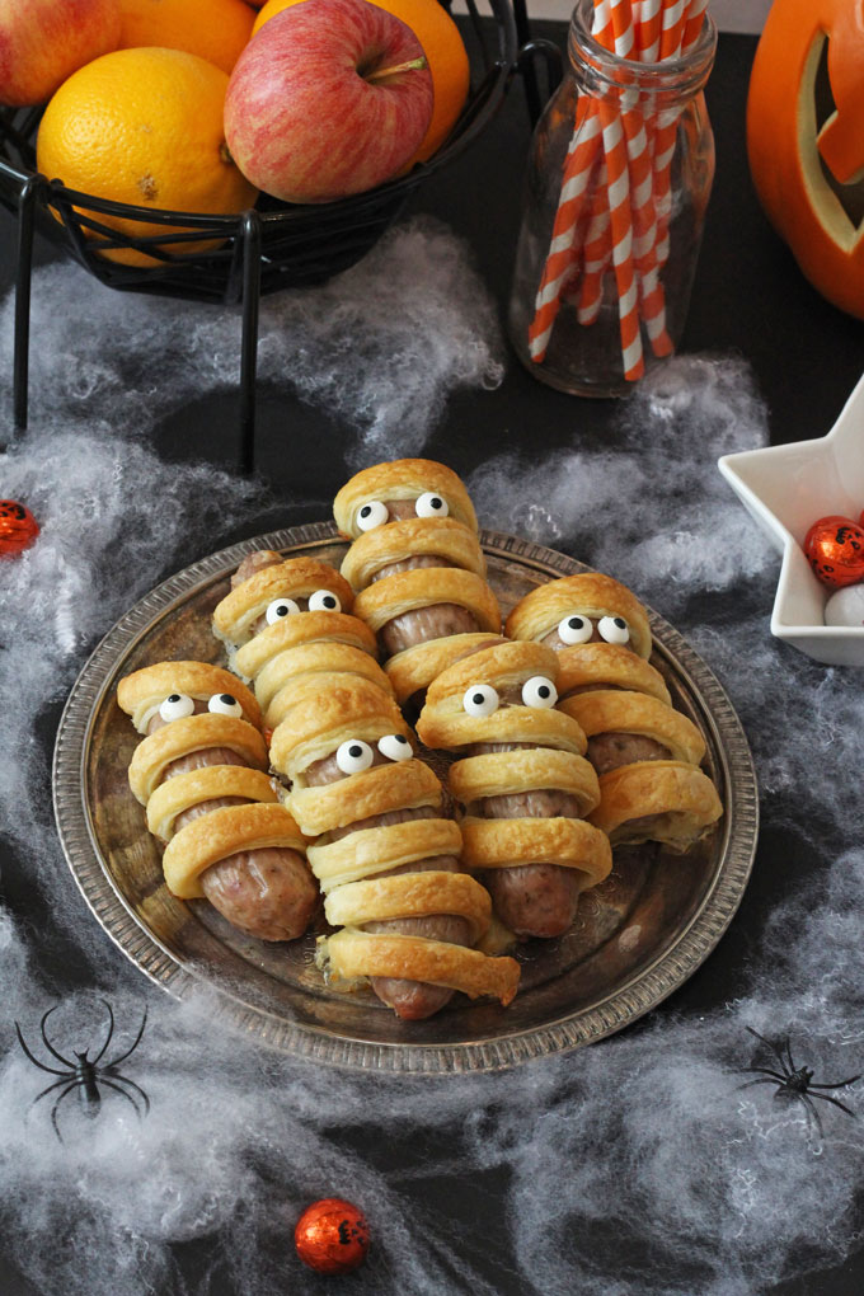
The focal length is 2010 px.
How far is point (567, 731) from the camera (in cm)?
79.2
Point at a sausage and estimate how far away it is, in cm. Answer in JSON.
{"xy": [428, 925], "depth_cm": 75.5}
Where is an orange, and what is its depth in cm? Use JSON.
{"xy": [145, 140], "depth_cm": 88.1}
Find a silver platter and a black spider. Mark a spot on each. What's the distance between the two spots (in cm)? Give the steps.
Silver platter: at (286, 980), depth: about 77.9 cm
Black spider: at (87, 1073), depth: about 75.7 cm
Offset in the image plane: about 8.0 cm
Depth offset = 77.9 - 75.7 = 2.2 cm
Distance = sqrt(offset in the image plane^2 + depth offset^2) = sqrt(8.0^2 + 2.2^2) = 8.3 cm
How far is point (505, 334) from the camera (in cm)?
106.6
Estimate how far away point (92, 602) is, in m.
0.915
